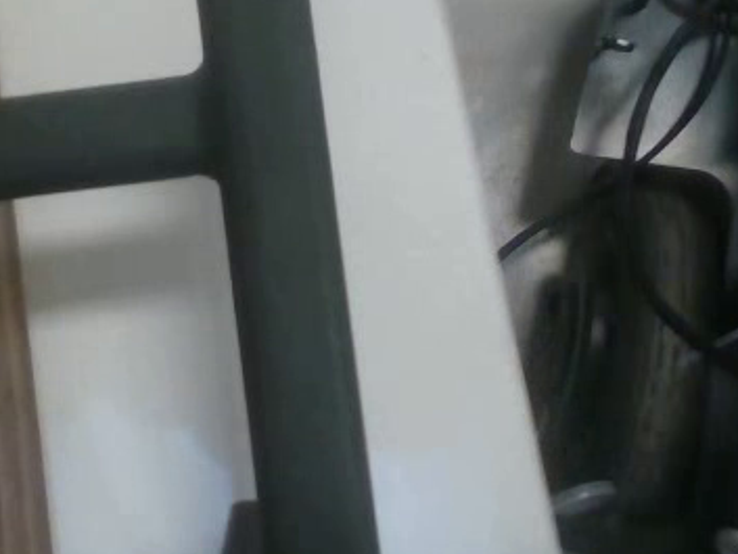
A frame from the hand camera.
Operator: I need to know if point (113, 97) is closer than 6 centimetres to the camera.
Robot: no
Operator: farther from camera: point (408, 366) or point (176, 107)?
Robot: point (408, 366)
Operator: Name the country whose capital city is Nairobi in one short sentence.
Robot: Nairobi is the capital of Kenya.
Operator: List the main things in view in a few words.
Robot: dark T-shaped bar, pale panel, black cables, metal plate
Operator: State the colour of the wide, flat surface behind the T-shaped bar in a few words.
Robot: off-white
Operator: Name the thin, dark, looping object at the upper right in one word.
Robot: Cable
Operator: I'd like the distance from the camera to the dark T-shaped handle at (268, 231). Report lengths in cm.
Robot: 15 centimetres
